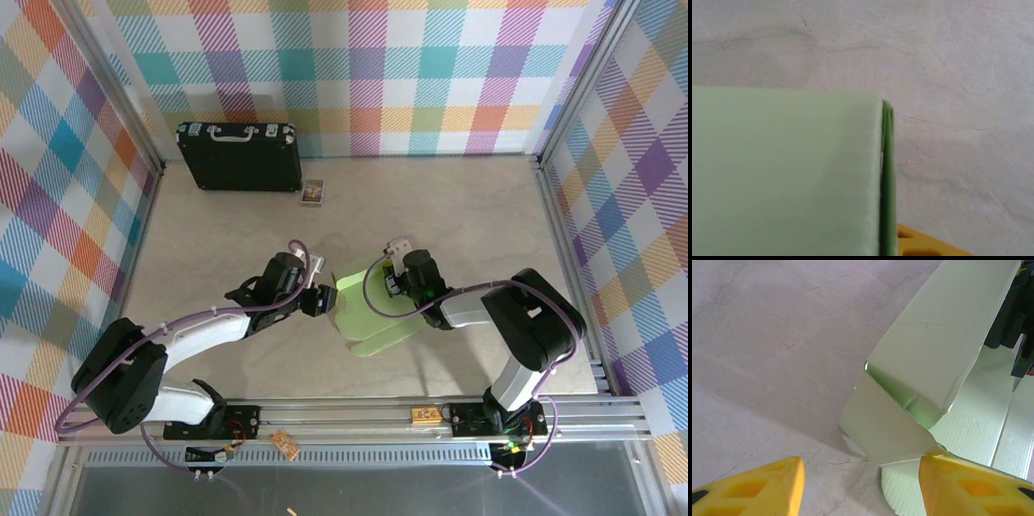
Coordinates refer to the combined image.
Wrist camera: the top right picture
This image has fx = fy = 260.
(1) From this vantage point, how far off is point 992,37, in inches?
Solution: About 8.5 inches from the camera.
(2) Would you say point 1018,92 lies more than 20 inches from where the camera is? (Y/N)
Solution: N
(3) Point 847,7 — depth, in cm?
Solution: 24.0 centimeters from the camera.
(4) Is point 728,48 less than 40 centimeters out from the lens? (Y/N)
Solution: Y
